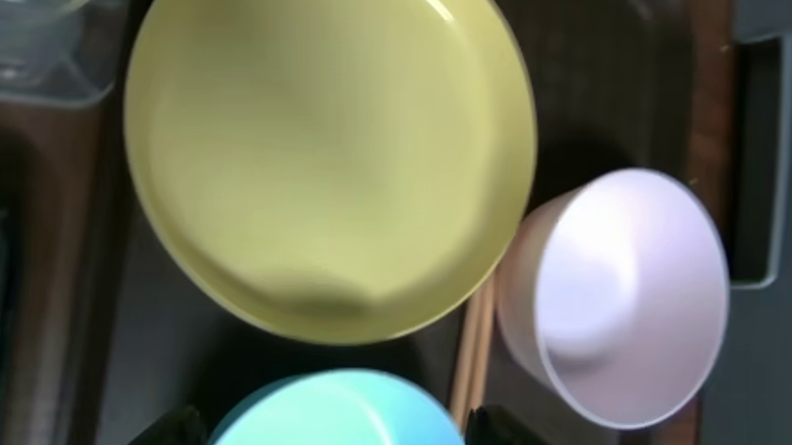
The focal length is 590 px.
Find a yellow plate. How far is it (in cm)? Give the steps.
Position in the image: (329, 119)
Edge pixels: (124, 126), (536, 126)
Apparent span = 536 - 124 = 412 px
Physical span ~ 18.4 cm
Distance from the camera = focal length * physical span / apparent span = 590 * 18.4 / 412 = 26.3 cm
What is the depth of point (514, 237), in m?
0.284
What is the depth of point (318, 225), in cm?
26.2
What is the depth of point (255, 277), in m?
0.250
